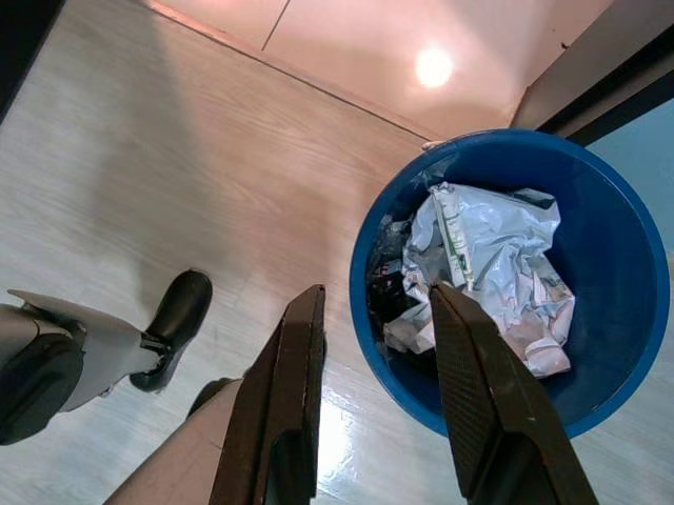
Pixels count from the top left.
Input: distance camera the surface at <481, 359>
Output: 3.1 inches
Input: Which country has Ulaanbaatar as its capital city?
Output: Mongolia
Input: Which object, the blue bin located at <621, 348> or the pale wood-look floor located at <158, 180>, has more distance to the camera?
Output: the pale wood-look floor
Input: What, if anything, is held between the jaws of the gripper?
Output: Nothing is held between the jaws of the gripper.
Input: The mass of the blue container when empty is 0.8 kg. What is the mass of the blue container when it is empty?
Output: 0.8 kg
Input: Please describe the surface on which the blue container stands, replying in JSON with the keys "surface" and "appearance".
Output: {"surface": "floor", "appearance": "pale, wood-look"}
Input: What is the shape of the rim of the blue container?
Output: The rim of the blue container is round.
